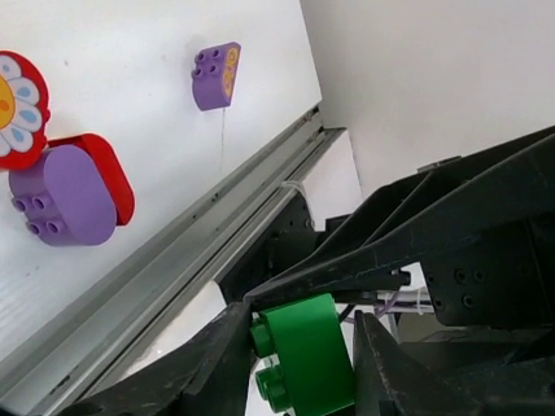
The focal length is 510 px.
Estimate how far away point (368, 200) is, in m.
0.192
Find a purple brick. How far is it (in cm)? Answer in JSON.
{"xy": [215, 62], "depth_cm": 44.4}
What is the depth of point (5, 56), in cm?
26.3
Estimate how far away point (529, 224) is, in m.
0.160
